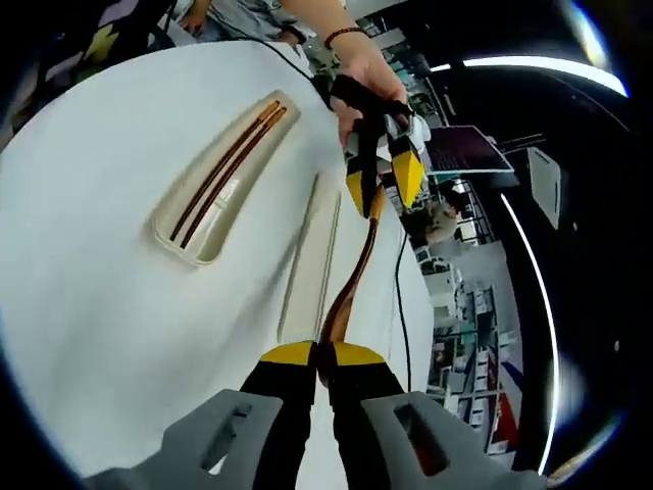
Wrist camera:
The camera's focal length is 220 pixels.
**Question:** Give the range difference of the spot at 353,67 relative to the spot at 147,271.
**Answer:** 8.5 cm.

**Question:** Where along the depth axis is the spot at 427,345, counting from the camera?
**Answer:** 72.2 cm.

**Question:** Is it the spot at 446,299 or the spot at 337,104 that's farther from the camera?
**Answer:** The spot at 446,299.

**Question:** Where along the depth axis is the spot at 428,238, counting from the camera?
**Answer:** 198.6 cm.

